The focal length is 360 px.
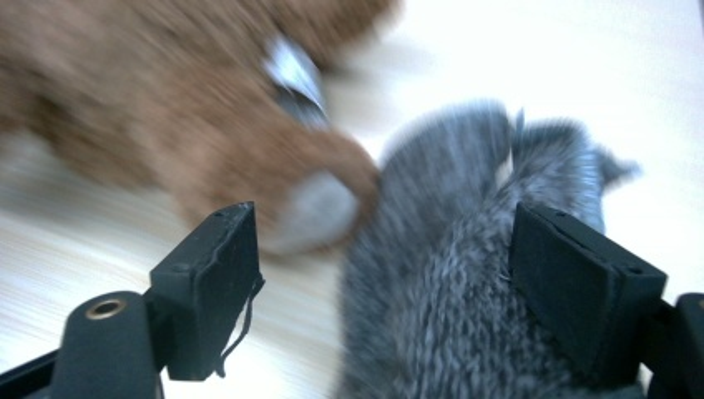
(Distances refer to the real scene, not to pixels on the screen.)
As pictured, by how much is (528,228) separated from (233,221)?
72 millimetres

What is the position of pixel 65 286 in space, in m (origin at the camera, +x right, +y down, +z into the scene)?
(-0.152, 0.046, 0.191)

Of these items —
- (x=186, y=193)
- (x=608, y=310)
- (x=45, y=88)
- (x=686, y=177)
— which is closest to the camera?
(x=608, y=310)

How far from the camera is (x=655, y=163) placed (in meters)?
0.223

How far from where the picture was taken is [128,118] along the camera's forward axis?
0.561 ft

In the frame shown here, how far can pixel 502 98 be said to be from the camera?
0.816ft

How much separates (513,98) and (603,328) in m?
0.216

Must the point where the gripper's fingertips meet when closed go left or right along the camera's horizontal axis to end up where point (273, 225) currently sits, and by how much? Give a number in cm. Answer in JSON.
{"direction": "left", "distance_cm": 4.1}

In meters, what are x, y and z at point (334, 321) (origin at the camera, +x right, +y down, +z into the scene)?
(-0.008, 0.061, 0.183)

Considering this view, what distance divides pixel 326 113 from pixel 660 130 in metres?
0.220

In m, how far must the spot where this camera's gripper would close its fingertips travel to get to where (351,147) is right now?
0.057

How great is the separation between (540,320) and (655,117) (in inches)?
9.35

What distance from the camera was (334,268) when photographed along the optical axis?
0.640ft

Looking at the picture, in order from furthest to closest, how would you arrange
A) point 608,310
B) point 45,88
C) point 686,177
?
point 686,177, point 45,88, point 608,310

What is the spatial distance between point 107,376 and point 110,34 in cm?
16.5

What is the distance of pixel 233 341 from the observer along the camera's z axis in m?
0.179

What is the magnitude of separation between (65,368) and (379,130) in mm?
209

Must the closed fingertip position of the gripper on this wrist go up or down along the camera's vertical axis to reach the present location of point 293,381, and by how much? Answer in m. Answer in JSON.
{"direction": "down", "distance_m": 0.078}

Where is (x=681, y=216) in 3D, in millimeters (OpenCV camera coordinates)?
(191, 10, 206)

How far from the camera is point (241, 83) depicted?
0.161 metres

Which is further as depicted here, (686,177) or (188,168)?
(686,177)

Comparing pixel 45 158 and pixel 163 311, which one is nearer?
pixel 163 311

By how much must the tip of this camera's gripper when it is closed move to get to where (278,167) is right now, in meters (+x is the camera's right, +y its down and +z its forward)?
(-0.038, -0.022, 0.033)

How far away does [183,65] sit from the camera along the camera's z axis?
163 millimetres

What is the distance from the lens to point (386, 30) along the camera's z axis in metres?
0.282

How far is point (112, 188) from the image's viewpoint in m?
0.218

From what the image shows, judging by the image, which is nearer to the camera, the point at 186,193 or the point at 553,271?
the point at 553,271
